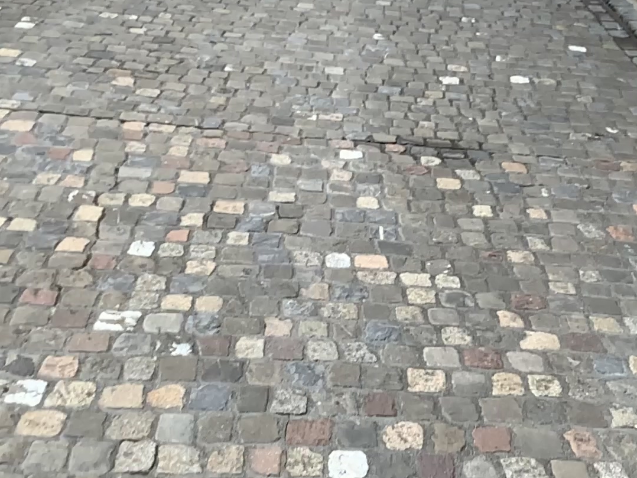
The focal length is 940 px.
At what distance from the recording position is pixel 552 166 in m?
3.58

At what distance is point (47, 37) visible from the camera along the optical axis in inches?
178

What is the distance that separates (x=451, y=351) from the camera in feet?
8.11

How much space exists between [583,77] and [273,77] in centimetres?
156

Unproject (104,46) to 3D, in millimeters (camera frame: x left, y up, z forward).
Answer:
(998, 902, 4431)

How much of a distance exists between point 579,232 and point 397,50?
5.95ft

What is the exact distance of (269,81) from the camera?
4.11 m

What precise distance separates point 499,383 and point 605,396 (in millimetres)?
265

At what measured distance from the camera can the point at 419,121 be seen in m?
3.87

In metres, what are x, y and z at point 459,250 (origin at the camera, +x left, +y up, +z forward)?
(-0.44, -0.04, 2.96)

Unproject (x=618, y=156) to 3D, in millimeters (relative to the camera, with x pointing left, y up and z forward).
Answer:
(-1192, 324, 3716)

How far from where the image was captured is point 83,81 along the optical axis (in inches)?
157

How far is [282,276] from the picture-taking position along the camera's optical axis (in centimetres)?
275

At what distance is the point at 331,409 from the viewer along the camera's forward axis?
88.1 inches

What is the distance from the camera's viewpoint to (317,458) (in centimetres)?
208
